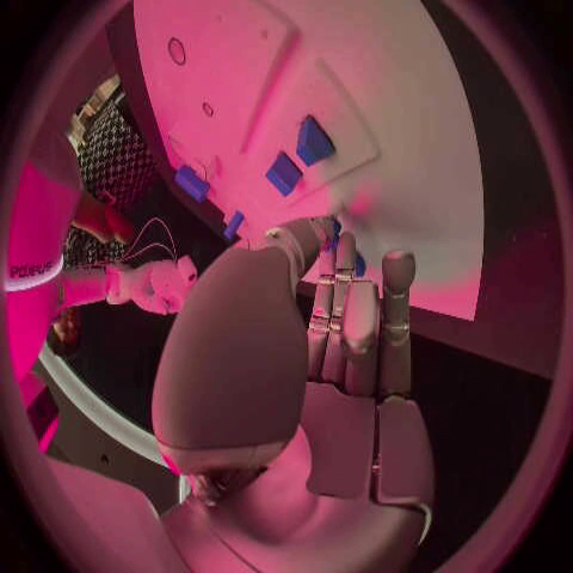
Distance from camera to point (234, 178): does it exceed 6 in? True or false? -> true
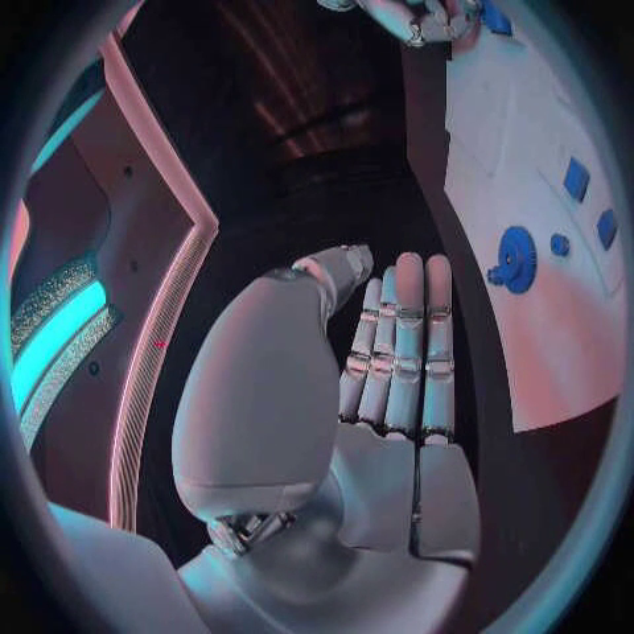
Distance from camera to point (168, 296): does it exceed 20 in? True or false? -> true
